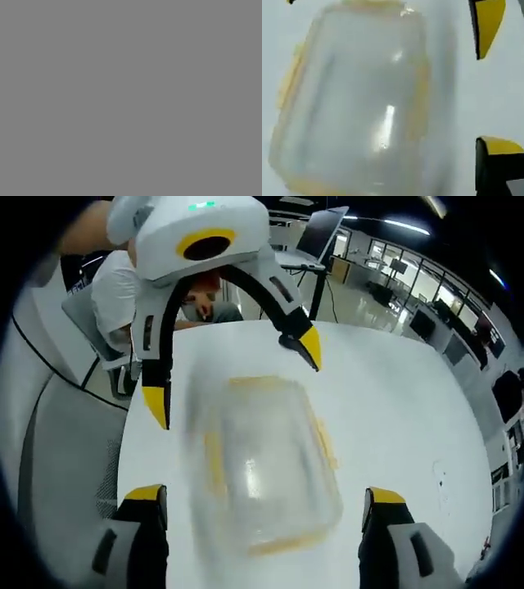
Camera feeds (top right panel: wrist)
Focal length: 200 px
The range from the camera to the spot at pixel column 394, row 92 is 23 cm.
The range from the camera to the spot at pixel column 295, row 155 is 21 cm.
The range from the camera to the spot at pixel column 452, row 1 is 28 cm.
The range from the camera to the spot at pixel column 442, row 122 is 23 cm.
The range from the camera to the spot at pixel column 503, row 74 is 24 cm.
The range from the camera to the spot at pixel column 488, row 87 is 24 cm.
